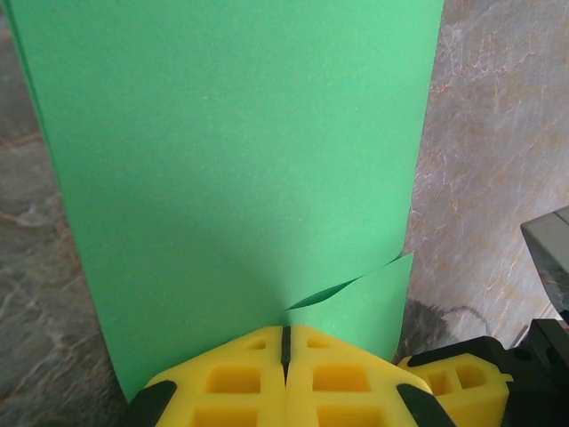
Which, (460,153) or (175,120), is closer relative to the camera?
(175,120)

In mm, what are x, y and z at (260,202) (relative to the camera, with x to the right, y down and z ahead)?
(-4, -3, 76)

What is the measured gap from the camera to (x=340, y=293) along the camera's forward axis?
4.15 inches

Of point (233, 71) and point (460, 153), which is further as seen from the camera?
point (460, 153)

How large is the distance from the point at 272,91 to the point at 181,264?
3.8 centimetres

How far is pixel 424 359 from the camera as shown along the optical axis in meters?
0.151

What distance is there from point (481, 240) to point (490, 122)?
0.227ft

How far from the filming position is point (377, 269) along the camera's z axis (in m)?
0.118

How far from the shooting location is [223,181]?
68mm

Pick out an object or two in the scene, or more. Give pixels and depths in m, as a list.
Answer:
- sheet [231, 160]: 0.068 m

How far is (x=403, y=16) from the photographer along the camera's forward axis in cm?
8.9

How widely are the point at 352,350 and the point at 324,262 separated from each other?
0.027 m

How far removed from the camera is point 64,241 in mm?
52

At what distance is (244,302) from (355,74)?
0.197 ft

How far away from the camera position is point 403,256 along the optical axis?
0.129m

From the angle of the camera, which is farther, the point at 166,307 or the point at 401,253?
the point at 401,253

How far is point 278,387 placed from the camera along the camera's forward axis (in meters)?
0.062

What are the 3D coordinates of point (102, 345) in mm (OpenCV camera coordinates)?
(-31, 23, 61)
